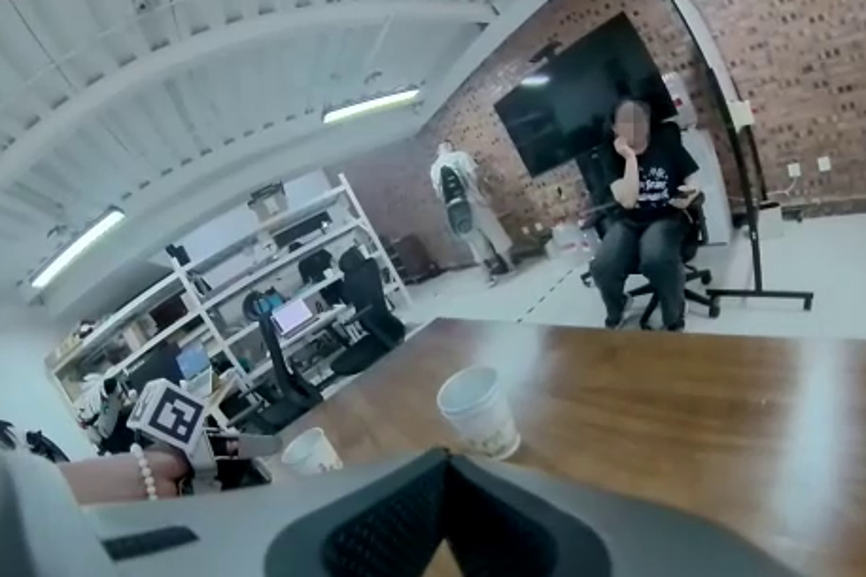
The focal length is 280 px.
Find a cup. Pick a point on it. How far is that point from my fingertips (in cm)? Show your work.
Where the fingertips would meet: pixel (427, 437), depth ~ 10.7 cm
Cup: pixel (490, 430), depth ~ 28.9 cm
Ahead = object depth - fingertip depth = 28.9 - 10.7 = 18.2 cm
Right of the fingertips ~ 5.6 cm
Down from the fingertips ~ 8.3 cm
Distance = sqrt(ahead**2 + right**2 + down**2) = sqrt(18.2**2 + 5.6**2 + 8.3**2) = 20.8 cm
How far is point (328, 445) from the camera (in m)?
0.391
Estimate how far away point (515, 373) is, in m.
0.457
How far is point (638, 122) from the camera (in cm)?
107.9
